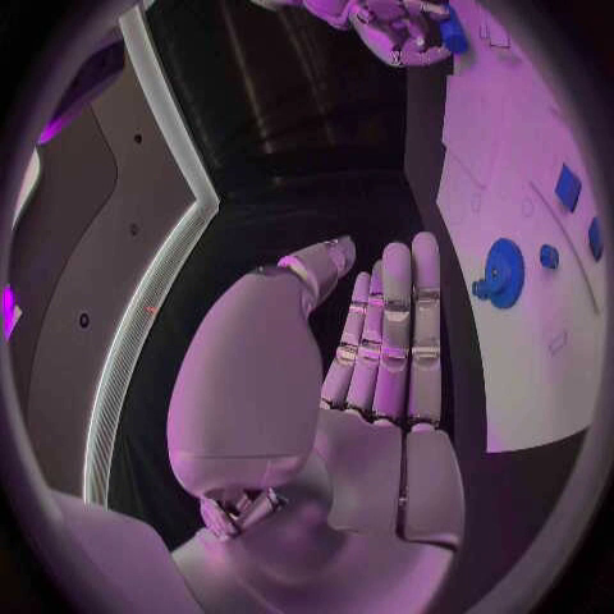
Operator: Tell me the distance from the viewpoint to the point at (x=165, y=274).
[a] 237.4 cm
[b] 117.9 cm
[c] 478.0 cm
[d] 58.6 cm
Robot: b
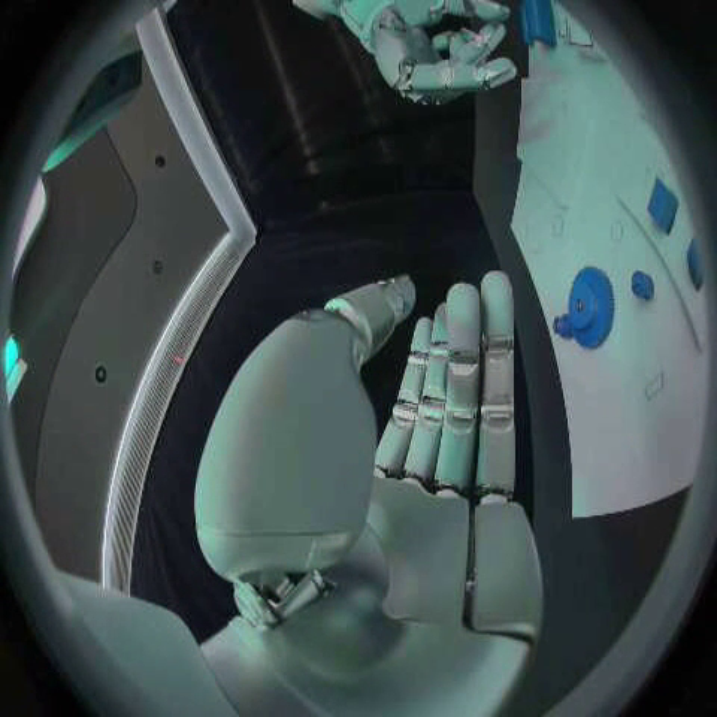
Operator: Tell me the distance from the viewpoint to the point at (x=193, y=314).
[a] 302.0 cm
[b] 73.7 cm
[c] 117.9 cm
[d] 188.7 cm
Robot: c
